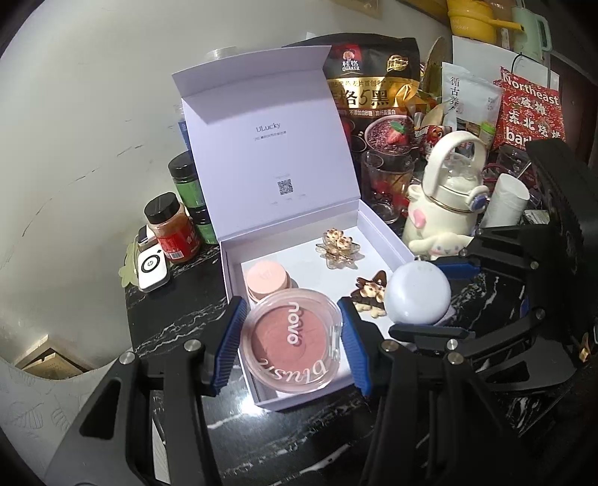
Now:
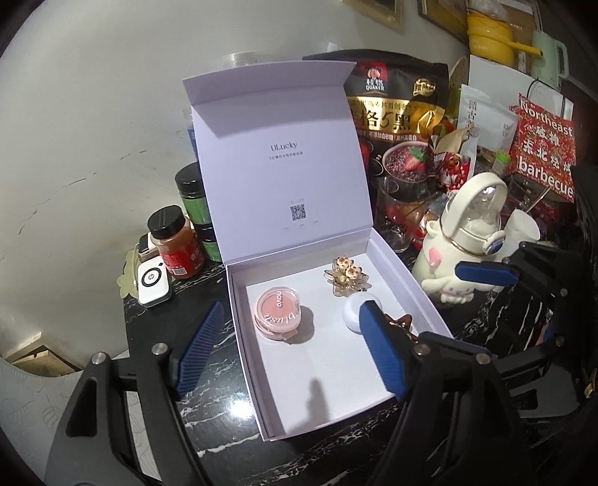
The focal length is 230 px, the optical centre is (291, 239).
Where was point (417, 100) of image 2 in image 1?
[391, 75]
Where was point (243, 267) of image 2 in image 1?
[236, 243]
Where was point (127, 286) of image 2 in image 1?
[128, 276]
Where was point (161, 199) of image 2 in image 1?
[157, 189]
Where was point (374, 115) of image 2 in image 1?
[352, 94]
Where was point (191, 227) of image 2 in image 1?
[185, 212]
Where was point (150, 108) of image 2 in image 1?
[143, 106]
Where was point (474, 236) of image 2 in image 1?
[455, 192]
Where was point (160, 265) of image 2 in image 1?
[158, 252]
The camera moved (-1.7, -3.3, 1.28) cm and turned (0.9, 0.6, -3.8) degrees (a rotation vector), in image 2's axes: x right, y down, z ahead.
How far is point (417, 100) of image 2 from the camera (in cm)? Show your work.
In image 1: (391, 75)
Lens distortion: too large to triangulate
Depth by eye ≈ 26.1 cm
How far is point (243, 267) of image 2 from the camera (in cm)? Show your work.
In image 1: (236, 243)
Lens distortion: small
Corrected for the turn = (236, 243) rotated by (-0.9, -0.6, 3.8) degrees = (233, 243)
Shift in y = 243 - 267 = -24 px
Pixels from centre = 243 - 239 = 4 px
Depth = (focal length × move down - pixels from centre × move ahead) / shift = (230 × (-3.3) - 4 × 1.28) / (-24) = (-759 - 5.12) / (-24) = -764.12 / (-24) = 31.8 cm
